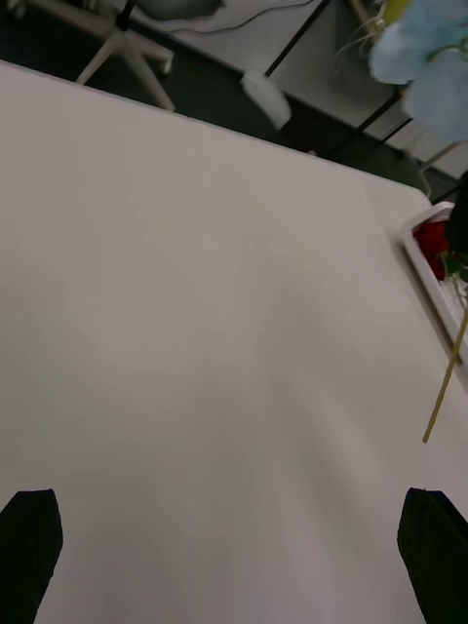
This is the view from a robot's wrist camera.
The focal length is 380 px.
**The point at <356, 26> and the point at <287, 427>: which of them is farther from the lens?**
the point at <356, 26>

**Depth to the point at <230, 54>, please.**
220.1 centimetres

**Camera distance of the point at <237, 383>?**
42.1 centimetres

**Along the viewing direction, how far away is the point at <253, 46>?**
219.6 centimetres

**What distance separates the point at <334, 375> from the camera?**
53.0 centimetres

